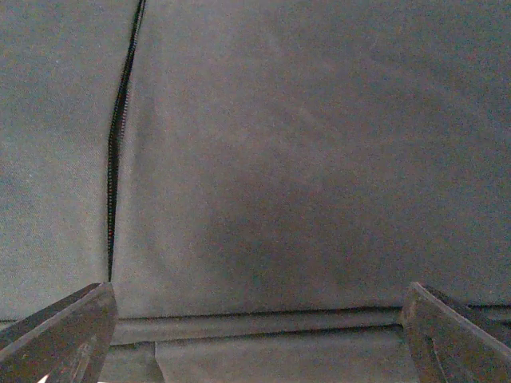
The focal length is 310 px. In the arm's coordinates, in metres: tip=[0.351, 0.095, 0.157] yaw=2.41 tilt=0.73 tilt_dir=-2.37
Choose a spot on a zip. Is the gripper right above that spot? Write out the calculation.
Zip: at (117, 127)
Spot straight below the gripper: (253, 294)
Gap right in the picture: about -0.069 m
Gap up in the picture: about 0.080 m
Picture right, in the arm's axes = (cos(yaw), sin(yaw)) = (cos(2.41), sin(2.41)) = (-0.744, 0.668)
Picture up, in the arm's axes = (-sin(yaw), cos(yaw)) = (-0.668, -0.744)
Move = gap right * picture right + gap up * picture up = -0.069 * (-0.744, 0.668) + 0.080 * (-0.668, -0.744) = (-0.002, -0.106) m
Goal = tip + move = (0.351, 0.095) + (-0.002, -0.106) = (0.349, -0.011) m
Distance to move = sqrt((-0.002)^2 + (-0.106)^2) = 0.106 m
Lined up (within 0.02 m)? 0.106 >= 0.02, so no
